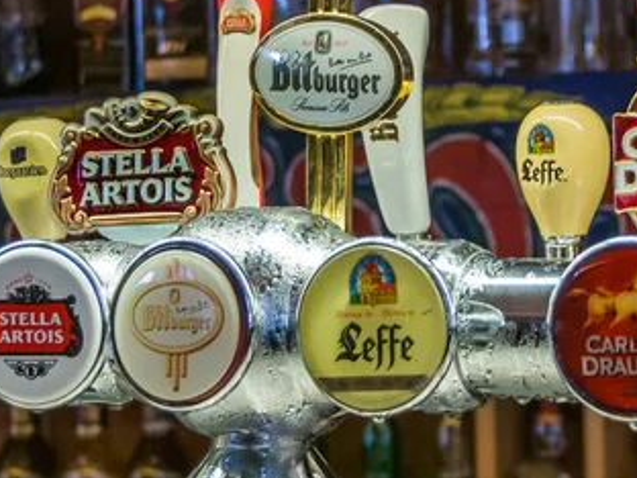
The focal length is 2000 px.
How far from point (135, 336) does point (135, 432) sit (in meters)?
1.68

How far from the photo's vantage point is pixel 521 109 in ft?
6.79

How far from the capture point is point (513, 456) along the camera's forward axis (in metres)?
2.17

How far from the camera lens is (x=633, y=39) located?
7.02 ft

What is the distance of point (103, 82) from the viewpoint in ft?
7.59

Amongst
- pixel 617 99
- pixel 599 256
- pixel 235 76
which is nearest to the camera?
pixel 599 256

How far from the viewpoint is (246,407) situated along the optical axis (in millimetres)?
798

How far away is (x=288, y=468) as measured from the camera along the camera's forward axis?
0.81m

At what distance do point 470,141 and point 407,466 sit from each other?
0.44 m

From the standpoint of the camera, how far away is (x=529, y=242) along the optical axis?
6.84ft

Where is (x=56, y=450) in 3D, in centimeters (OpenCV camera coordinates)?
(-32, 26, 248)

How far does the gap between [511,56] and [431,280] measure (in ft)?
4.68

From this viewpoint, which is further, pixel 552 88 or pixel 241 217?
pixel 552 88

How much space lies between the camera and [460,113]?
2085mm

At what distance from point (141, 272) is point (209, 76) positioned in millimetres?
1444

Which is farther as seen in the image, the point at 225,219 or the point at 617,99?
the point at 617,99

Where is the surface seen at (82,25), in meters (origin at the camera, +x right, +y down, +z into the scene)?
(-0.28, -0.25, 2.34)

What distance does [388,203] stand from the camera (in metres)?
0.87

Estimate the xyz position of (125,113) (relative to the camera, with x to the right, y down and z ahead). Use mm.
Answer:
(-85, -56, 886)

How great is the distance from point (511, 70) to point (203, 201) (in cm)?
134

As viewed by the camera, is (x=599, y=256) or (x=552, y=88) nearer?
(x=599, y=256)

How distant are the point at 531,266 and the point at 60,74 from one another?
1750 millimetres

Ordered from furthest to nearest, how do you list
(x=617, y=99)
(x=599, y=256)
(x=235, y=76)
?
(x=617, y=99) → (x=235, y=76) → (x=599, y=256)
